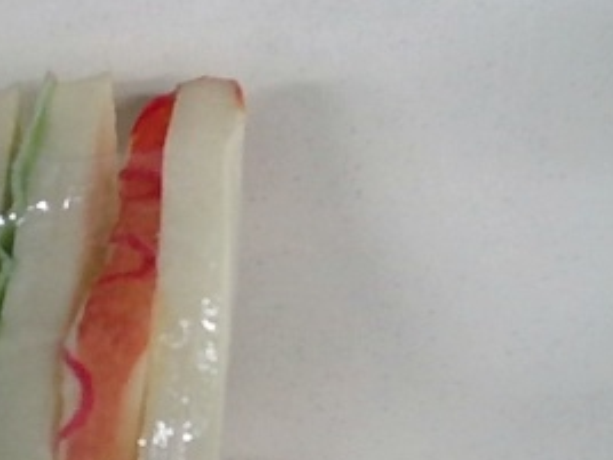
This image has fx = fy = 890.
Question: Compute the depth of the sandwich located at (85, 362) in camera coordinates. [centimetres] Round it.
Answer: The camera is 11 centimetres from the sandwich located at (85, 362).

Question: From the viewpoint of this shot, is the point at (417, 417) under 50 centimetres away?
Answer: yes

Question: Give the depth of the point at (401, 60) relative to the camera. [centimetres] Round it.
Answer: Somewhere near 19 centimetres.

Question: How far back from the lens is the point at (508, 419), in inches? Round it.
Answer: Around 8 inches.

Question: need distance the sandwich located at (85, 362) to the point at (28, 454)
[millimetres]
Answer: Around 14 millimetres, point to point.

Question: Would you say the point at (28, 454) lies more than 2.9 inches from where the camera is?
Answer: yes

